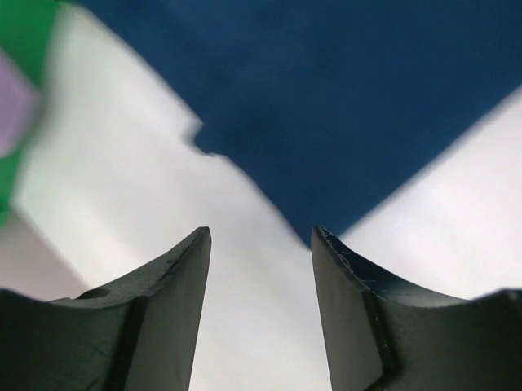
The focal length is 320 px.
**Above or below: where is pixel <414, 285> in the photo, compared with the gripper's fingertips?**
Below.

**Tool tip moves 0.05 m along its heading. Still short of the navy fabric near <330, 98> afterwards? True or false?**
True.

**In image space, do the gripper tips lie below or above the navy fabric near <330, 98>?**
Below.

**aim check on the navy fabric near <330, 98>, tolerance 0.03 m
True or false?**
False.

